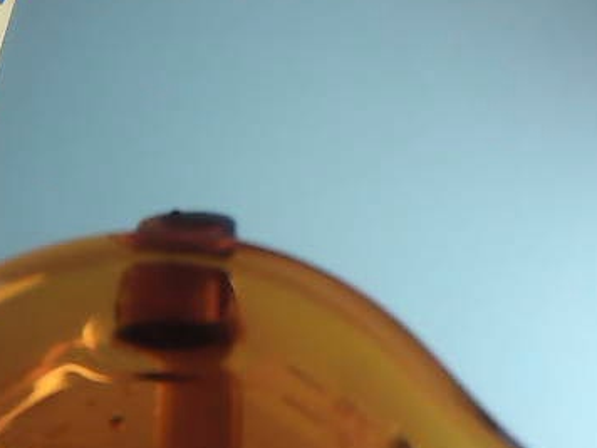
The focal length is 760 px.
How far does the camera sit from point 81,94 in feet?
6.700

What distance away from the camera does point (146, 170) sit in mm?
1956

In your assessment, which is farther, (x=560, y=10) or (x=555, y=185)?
(x=560, y=10)

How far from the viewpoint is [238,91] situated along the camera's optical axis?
2.066 meters

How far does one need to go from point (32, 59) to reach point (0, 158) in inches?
12.66

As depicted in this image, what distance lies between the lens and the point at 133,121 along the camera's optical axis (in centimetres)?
201.3

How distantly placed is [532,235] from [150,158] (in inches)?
38.63

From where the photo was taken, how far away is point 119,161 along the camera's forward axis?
6.444 feet

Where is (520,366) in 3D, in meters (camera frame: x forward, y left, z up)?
(1.791, -0.499, -0.319)

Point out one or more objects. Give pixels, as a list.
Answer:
- tilted cup (163, 433)

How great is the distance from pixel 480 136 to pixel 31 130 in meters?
1.192

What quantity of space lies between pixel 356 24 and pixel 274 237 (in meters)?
0.697

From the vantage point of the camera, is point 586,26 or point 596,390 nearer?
point 596,390

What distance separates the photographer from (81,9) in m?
2.163

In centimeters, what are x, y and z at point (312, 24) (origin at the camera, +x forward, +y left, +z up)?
(216.0, -4.2, 57.4)

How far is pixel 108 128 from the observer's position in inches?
78.86

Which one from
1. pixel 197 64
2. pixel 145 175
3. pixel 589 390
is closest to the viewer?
pixel 589 390

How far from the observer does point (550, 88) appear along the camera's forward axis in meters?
2.079
